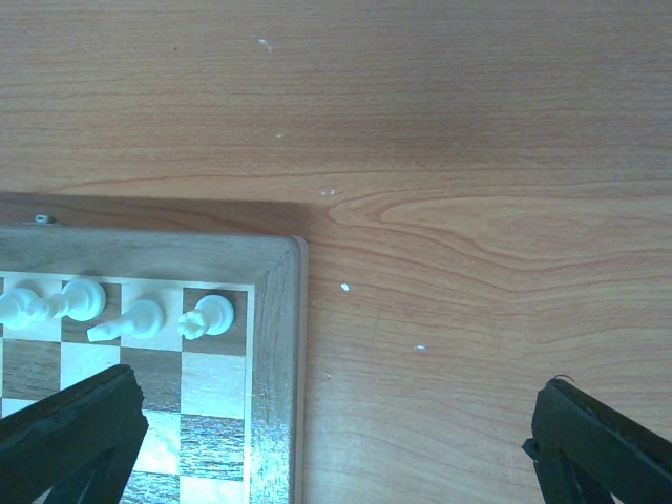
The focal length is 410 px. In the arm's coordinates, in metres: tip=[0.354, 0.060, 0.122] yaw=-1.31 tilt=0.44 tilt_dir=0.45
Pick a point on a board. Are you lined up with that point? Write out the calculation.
Board: at (208, 403)
Going straight down, the gripper lands at: (362, 314)
Error right in the picture ≈ -0.070 m
Error up in the picture ≈ -0.038 m
Picture right, in the arm's axes = (cos(yaw), sin(yaw)) = (cos(-1.31), sin(-1.31)) = (0.258, -0.966)
Picture up, in the arm's axes = (-sin(yaw), cos(yaw)) = (0.966, 0.258)
Move = error right × picture right + error up × picture up = -0.070 × (0.258, -0.966) + (-0.038) × (0.966, 0.258) = (-0.055, 0.058) m
New position = tip + move = (0.354, 0.060) + (-0.055, 0.058) = (0.299, 0.118) m
Length of the move = √((-0.055)² + 0.058²) = 0.080 m
Lined up (within 0.02 m)? 0.080 ≥ 0.02, so no
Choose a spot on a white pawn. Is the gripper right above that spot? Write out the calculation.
White pawn: at (211, 317)
Going straight down, the gripper lands at: (362, 314)
Error right in the picture ≈ -0.063 m
Error up in the picture ≈ 0.004 m
Picture right, in the arm's axes = (cos(yaw), sin(yaw)) = (cos(-1.31), sin(-1.31)) = (0.258, -0.966)
Picture up, in the arm's axes = (-sin(yaw), cos(yaw)) = (0.966, 0.258)
Move = error right × picture right + error up × picture up = -0.063 × (0.258, -0.966) + 0.004 × (0.966, 0.258) = (-0.012, 0.062) m
New position = tip + move = (0.354, 0.060) + (-0.012, 0.062) = (0.342, 0.122) m
Length of the move = √((-0.012)² + 0.062²) = 0.063 m
Lined up (within 0.02 m)? 0.063 ≥ 0.02, so no
